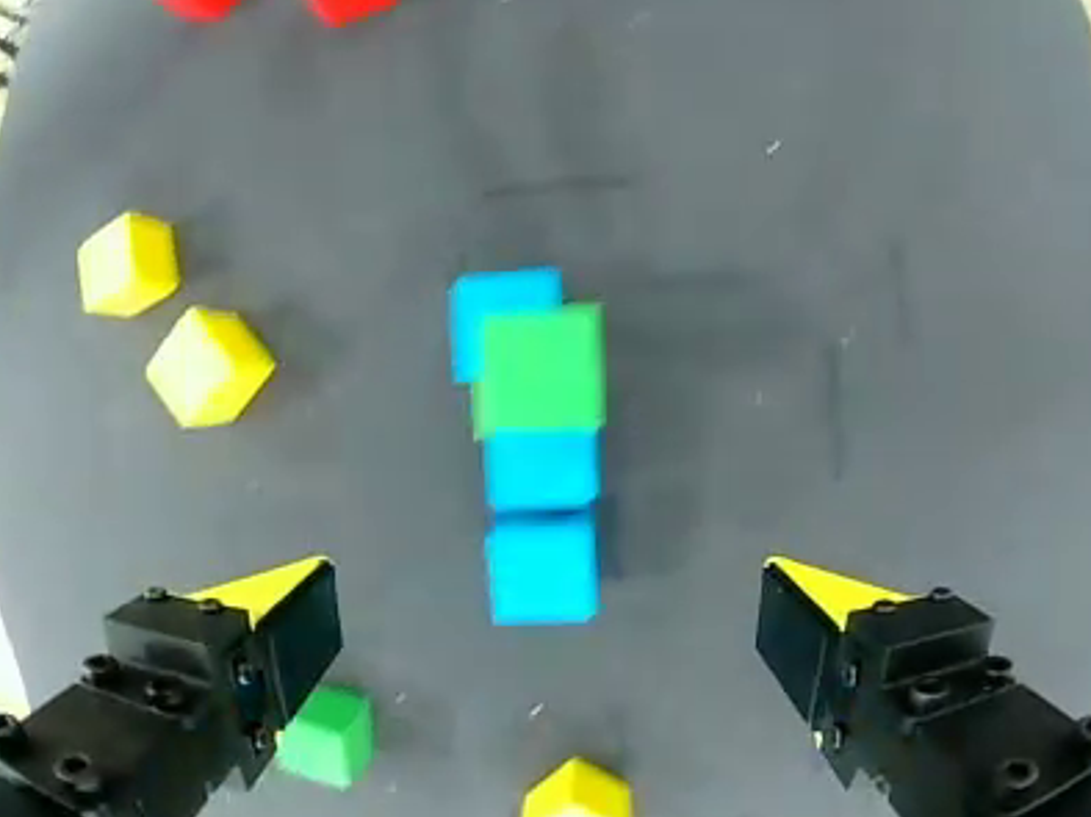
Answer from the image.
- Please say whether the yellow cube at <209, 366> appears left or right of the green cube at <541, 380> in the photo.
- left
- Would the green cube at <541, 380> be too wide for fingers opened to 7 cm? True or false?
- false
